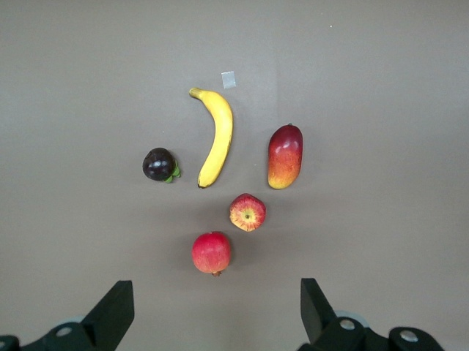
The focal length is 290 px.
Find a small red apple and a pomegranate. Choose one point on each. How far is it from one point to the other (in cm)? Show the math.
Small red apple: at (246, 208), depth: about 52.1 cm
Pomegranate: at (210, 248), depth: about 53.6 cm
Gap in the image plane: about 10.2 cm
Depth gap = 53.6 - 52.1 = 1.5 cm
Straight-line distance = sqrt(gap in the image plane^2 + depth gap^2) = sqrt(10.2^2 + 1.5^2) = 10.3 cm
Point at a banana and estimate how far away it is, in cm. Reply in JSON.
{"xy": [218, 107], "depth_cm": 51.7}
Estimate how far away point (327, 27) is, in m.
0.53
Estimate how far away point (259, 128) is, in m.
0.56
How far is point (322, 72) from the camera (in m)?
0.54
